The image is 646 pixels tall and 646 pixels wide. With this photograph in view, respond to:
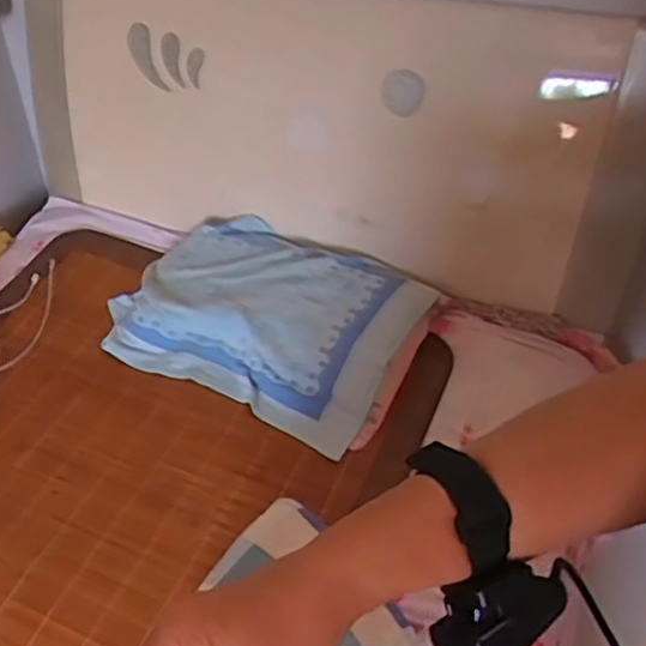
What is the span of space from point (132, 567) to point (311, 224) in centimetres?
68.8

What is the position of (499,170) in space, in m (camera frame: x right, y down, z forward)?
(0.285, -0.248, 1.210)

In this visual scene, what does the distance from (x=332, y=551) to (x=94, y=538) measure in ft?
2.601

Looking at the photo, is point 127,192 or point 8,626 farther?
point 127,192

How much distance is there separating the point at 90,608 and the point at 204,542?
0.175m

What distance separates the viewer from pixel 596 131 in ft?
4.843

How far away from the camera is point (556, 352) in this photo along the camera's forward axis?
4.136 ft

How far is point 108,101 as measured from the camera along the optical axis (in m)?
1.426

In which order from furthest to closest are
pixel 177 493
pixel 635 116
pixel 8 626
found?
pixel 635 116 > pixel 177 493 > pixel 8 626

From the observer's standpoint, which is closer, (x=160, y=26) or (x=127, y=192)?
(x=160, y=26)

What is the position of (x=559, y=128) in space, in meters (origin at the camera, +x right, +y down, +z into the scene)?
(0.444, -0.367, 1.414)

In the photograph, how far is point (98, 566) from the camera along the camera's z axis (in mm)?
985

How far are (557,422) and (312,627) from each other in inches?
6.56

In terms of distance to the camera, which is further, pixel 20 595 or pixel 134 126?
pixel 134 126

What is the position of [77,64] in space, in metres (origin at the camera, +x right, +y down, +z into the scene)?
(-0.479, -0.504, 1.388)

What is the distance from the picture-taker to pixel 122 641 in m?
0.926

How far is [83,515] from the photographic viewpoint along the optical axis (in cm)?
105.0

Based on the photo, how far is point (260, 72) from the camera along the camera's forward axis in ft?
4.219

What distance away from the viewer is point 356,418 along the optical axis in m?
1.165

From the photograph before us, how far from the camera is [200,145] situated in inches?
55.12

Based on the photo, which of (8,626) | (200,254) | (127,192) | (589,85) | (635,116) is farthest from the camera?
(589,85)

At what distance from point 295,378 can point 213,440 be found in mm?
170

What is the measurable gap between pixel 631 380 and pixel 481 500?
10.6 centimetres
